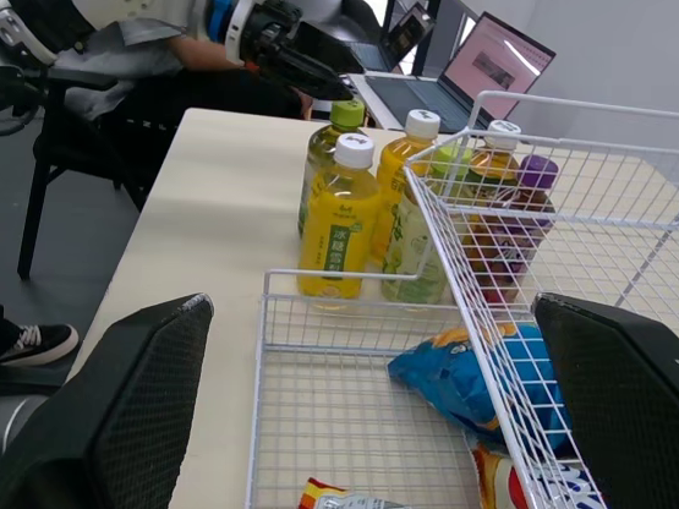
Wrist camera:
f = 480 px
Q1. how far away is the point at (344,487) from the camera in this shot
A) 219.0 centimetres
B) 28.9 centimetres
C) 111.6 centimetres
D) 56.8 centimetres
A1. B

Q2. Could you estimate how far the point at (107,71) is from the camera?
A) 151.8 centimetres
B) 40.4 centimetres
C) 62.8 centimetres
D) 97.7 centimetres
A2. D

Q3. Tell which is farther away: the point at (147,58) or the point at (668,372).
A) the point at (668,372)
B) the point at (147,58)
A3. B

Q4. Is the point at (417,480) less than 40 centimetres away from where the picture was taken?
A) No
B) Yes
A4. B

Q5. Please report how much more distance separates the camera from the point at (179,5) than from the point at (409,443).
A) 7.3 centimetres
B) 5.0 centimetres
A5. A

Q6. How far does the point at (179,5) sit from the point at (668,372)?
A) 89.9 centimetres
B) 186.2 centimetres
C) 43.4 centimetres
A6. C

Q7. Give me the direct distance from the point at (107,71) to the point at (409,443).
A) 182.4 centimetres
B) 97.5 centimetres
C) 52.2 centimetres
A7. B

